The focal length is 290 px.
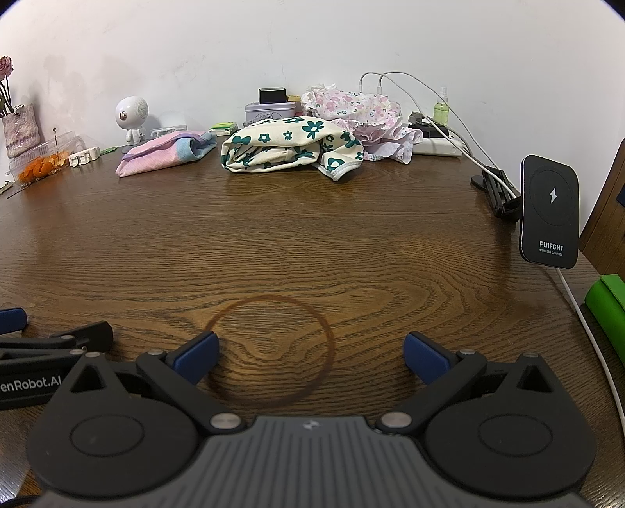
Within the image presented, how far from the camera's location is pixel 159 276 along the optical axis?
0.679 feet

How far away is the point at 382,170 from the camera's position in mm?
382

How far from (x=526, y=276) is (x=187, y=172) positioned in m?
0.44

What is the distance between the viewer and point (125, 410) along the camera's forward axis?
51 mm

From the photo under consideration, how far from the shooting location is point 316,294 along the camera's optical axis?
0.637ft

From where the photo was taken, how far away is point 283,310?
0.600 feet

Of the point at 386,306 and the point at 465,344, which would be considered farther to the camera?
the point at 386,306

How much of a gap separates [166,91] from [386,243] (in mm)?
671

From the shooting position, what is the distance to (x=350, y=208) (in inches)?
11.39

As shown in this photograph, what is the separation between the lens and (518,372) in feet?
0.22

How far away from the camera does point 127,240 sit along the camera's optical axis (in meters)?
0.25

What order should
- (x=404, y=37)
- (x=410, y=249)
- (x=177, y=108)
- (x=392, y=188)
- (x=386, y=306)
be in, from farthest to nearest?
1. (x=177, y=108)
2. (x=404, y=37)
3. (x=392, y=188)
4. (x=410, y=249)
5. (x=386, y=306)

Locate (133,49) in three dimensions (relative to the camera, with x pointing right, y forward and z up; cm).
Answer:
(-45.4, 46.6, 54.8)

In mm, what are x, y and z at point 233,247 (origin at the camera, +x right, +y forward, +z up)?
(-67, 236, 16)

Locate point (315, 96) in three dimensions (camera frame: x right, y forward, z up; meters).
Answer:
(0.003, 0.451, 0.302)

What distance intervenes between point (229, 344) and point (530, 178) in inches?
10.03

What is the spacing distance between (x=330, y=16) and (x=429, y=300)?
62.6 cm

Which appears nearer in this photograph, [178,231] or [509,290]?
[509,290]

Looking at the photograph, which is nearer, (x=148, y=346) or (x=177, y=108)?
(x=148, y=346)

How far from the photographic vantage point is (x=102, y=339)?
138 millimetres

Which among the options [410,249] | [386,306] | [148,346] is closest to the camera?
[148,346]

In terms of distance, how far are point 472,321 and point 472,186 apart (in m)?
0.26

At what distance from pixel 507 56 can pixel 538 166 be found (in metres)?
0.58
